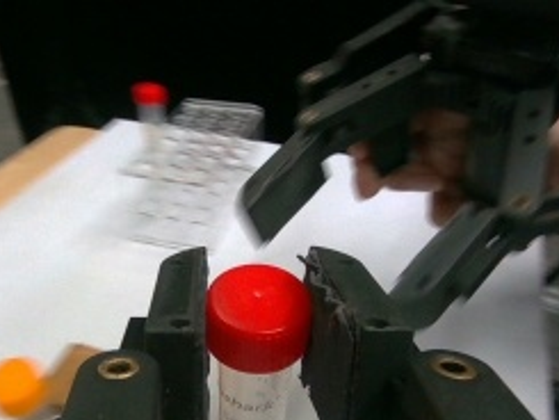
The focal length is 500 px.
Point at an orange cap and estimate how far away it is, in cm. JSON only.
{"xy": [17, 393], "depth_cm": 18.0}
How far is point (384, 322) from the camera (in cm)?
7.4
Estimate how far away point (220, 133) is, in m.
0.469
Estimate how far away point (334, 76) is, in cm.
19.5
